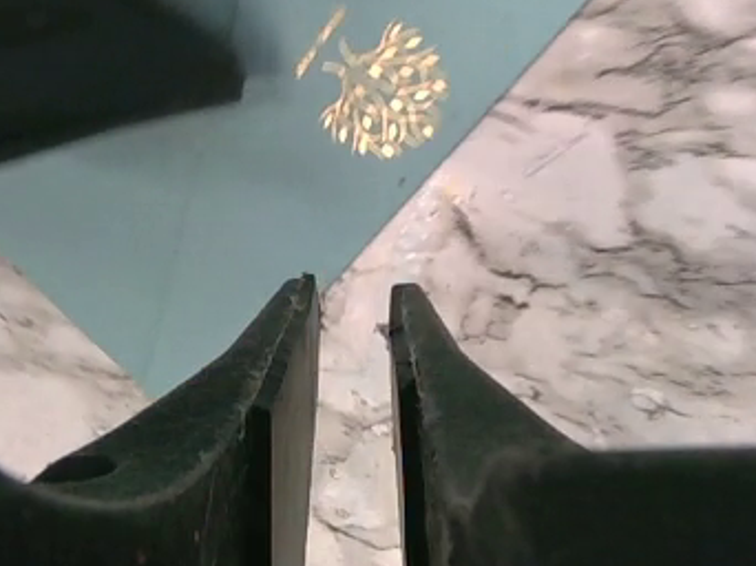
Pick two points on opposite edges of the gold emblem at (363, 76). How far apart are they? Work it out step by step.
Physical size ≈ 3.4 cm
Edge pixels: (314, 42), (435, 126)
Size in pixels = √((435 − 314)² + (126 − 42)²) = 147 px
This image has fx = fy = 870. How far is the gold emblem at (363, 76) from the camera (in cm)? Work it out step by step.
Distance from the camera = focal length × physical size ÷ size in pixels = 870 × 3.4 ÷ 147 = 20.1 cm
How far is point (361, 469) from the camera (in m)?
0.23
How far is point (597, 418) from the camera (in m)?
0.21
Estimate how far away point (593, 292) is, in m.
0.20
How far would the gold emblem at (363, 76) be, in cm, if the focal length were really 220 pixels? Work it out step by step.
Distance from the camera = focal length × physical size ÷ size in pixels = 220 × 3.4 ÷ 147 = 5.1 cm
